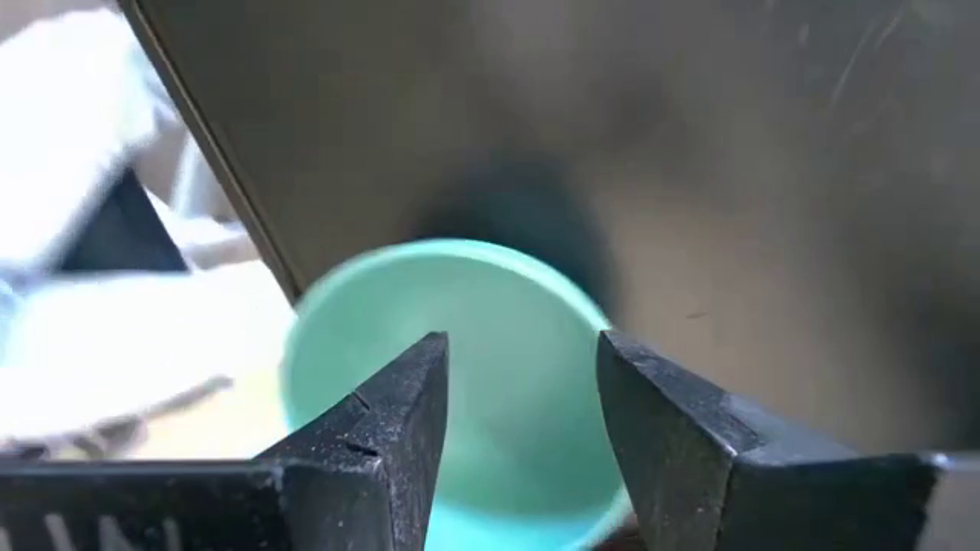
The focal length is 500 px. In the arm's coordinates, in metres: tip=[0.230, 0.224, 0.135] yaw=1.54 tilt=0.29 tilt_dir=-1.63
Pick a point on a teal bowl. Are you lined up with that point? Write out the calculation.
Teal bowl: pixel (490, 337)
Spot straight below the gripper: (596, 219)
Gap right in the picture: about -0.041 m
Gap up in the picture: about -0.051 m
Picture right, in the arm's axes = (cos(yaw), sin(yaw)) = (cos(1.54), sin(1.54)) = (0.031, 1.000)
Picture up, in the arm's axes = (-sin(yaw), cos(yaw)) = (-1.000, 0.031)
Move = gap right * picture right + gap up * picture up = -0.041 * (0.031, 1.000) + (-0.051) * (-1.000, 0.031) = (0.050, -0.043) m
Goal = tip + move = (0.230, 0.224) + (0.050, -0.043) = (0.280, 0.181) m
Distance to move = sqrt(0.050^2 + (-0.043)^2) = 0.066 m
Lined up (within 0.02 m)? 0.066 >= 0.02, so no
